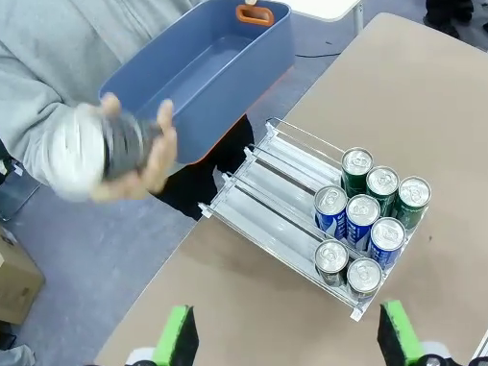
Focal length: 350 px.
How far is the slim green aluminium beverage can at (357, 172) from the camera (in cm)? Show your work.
Actual size ≈ 4.1 cm
Endpoints: (342, 172), (368, 172)
Size in the image = 368 - 342 = 26 px
Depth = focal length · actual size / size in the image = 350 · 4.1 / 26 = 55.2 cm
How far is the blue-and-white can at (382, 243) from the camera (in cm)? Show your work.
Actual size ≈ 4.6 cm
Endpoints: (371, 243), (402, 245)
Size in the image = √((402 - 371)² + (245 - 243)²) = 31 px
Depth = focal length · actual size / size in the image = 350 · 4.6 / 31 = 51.9 cm
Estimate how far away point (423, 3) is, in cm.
217.0
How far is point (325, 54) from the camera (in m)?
2.050
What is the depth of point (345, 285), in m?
0.585
